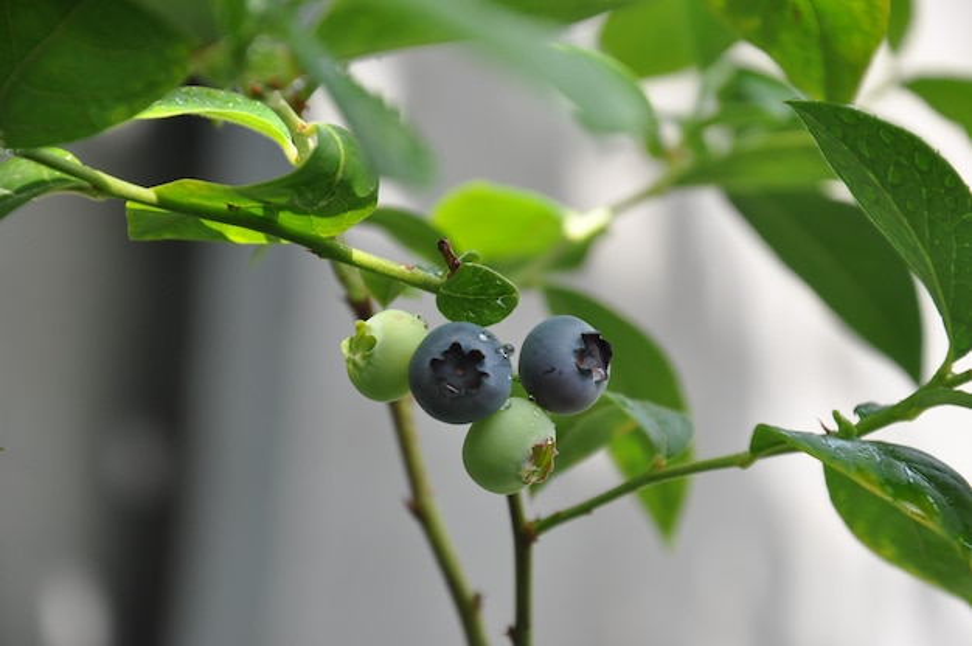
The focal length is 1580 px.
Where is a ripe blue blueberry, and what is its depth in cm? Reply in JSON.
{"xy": [460, 373], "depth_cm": 21.5}
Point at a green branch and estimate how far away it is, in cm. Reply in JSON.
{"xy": [238, 221], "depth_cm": 21.6}
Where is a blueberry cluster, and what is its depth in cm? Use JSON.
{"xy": [485, 385], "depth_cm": 21.7}
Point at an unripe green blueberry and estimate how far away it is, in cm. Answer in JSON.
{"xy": [511, 448], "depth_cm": 21.9}
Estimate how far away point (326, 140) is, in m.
0.21
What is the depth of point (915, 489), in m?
0.23
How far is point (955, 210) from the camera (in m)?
0.23
